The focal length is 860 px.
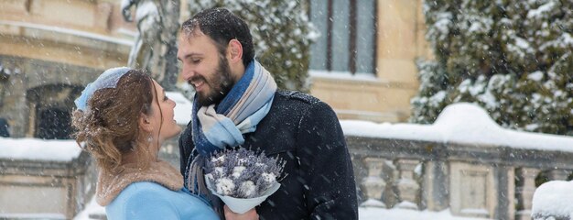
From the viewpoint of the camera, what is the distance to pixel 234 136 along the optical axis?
106 inches

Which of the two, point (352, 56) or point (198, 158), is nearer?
point (198, 158)

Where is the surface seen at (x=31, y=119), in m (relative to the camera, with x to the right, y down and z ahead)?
(-3.78, 0.14, 12.72)

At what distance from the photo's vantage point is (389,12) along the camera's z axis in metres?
16.6

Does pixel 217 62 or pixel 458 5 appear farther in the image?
pixel 458 5

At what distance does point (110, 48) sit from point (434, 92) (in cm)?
496

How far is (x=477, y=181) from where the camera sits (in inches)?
267

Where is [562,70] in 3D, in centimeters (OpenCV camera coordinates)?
(335, -48, 1040)

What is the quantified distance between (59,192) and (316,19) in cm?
971

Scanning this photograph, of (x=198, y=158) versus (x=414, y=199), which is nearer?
(x=198, y=158)

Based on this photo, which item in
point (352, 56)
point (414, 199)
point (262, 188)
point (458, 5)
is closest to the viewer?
point (262, 188)

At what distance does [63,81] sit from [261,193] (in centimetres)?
1084

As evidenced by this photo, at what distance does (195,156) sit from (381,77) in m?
13.6

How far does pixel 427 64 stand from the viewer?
13656mm

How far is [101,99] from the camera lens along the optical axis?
2.50 m

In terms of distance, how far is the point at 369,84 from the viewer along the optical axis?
16.2 metres

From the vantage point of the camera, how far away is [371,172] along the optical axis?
661cm

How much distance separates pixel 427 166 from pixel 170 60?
2.50 meters

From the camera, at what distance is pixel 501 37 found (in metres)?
11.2

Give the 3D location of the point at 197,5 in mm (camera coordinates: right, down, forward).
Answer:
(-1316, -1533, 12648)

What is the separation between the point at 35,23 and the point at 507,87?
22.0 feet

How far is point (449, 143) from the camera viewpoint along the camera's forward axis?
21.9 feet

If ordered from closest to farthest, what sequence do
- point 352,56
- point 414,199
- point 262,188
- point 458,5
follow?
point 262,188 < point 414,199 < point 458,5 < point 352,56
